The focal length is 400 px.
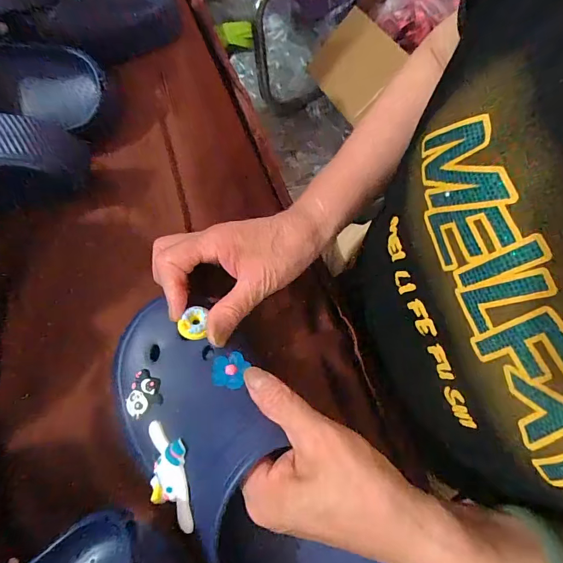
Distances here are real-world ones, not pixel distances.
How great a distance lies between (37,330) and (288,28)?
1.346 metres

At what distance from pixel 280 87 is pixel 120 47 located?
35.51 inches

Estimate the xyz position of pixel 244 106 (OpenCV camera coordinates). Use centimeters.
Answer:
(-4.4, -20.5, 46.6)

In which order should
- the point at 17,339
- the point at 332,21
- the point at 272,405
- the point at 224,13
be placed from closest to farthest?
1. the point at 272,405
2. the point at 17,339
3. the point at 332,21
4. the point at 224,13

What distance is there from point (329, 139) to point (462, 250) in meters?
1.020

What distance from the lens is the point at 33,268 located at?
1.163 feet

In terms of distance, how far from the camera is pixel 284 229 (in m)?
0.282

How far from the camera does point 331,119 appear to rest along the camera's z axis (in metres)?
1.155

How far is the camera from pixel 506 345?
0.610 ft

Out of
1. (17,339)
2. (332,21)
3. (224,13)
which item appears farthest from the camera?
(224,13)

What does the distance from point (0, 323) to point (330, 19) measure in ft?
3.693

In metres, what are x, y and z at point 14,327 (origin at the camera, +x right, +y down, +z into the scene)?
(-0.225, 0.038, 0.335)

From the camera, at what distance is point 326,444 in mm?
198

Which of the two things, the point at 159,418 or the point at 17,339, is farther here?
the point at 17,339

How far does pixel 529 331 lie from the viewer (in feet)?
0.581

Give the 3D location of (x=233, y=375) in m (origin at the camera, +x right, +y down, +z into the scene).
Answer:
(-0.030, 0.059, 0.248)

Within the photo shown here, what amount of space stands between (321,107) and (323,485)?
1.162 m

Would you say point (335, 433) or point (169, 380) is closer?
point (335, 433)

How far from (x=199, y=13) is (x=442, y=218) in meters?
0.480

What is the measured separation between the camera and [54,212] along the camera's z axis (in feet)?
1.220

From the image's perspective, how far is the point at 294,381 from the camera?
0.312 meters

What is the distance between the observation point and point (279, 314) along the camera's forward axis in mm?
327

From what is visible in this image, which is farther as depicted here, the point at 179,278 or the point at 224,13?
the point at 224,13
